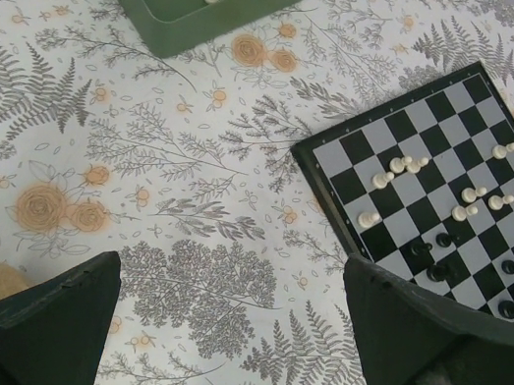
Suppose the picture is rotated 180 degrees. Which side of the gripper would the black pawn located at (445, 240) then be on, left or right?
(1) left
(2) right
(1)
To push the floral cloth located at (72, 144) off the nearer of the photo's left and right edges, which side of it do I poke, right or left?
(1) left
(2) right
(2)
